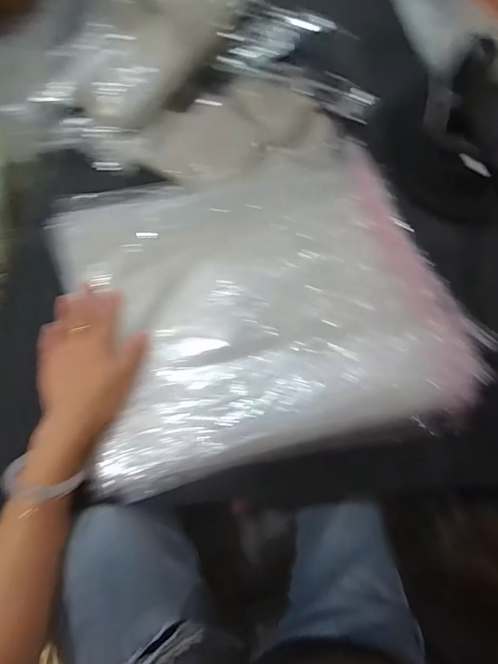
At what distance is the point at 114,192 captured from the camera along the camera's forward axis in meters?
0.458

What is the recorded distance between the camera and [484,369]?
1.360 ft

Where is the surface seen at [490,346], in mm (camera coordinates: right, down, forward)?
(239, 14, 412)

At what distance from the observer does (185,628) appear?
0.401 m

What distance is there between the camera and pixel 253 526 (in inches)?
42.90

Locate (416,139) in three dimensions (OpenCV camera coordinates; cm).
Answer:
(24.4, -28.2, 58.9)

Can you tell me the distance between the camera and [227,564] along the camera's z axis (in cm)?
107.4

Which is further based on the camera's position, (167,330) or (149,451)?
(167,330)

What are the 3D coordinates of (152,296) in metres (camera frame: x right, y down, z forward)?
(-0.110, -0.041, 0.458)

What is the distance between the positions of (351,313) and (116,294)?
26.1cm

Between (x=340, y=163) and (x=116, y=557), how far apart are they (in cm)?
49.4

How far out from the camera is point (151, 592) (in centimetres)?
37.6

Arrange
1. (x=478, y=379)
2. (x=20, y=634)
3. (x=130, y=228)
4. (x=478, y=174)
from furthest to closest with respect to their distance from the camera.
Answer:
(x=478, y=174)
(x=130, y=228)
(x=478, y=379)
(x=20, y=634)

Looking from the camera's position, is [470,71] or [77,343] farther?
[470,71]

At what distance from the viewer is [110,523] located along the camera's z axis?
0.362m

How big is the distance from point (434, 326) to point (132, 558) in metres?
0.370

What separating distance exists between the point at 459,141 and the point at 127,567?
67.3 centimetres

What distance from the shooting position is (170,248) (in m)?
0.475

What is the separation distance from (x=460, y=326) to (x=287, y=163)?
0.934 feet

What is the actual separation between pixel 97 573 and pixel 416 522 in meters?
0.931

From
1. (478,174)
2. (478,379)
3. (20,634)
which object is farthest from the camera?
(478,174)

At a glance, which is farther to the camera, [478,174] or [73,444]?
[478,174]

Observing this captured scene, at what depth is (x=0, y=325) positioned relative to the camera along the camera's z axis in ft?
1.577
